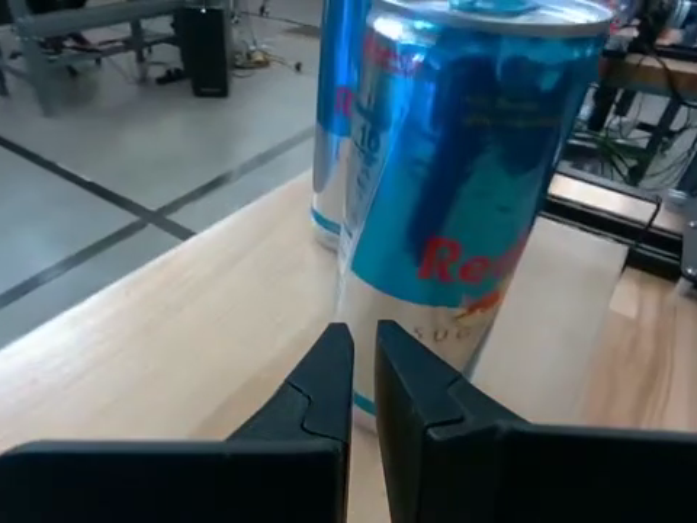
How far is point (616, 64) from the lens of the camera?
1.290 meters

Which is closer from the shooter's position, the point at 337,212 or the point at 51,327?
the point at 51,327

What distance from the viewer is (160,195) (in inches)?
83.59

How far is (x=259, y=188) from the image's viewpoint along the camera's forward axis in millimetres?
2255

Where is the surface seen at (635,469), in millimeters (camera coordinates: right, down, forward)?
(22, 16, 37)

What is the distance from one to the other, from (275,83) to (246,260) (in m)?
3.486

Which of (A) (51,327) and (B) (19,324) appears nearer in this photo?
(A) (51,327)

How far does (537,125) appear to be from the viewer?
0.103 m

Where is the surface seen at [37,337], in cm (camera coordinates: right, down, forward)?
(-12.8, 3.1, 18.2)

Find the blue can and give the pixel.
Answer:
(481,189)

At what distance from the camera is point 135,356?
0.180m

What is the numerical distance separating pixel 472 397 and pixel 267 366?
0.413 feet

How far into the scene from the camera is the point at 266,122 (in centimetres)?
288.6

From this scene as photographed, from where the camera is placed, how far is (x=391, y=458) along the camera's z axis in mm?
83

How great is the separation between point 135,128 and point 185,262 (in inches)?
111.08

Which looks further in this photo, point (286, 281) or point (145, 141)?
point (145, 141)

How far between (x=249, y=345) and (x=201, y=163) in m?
2.395

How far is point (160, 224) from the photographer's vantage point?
1.942m
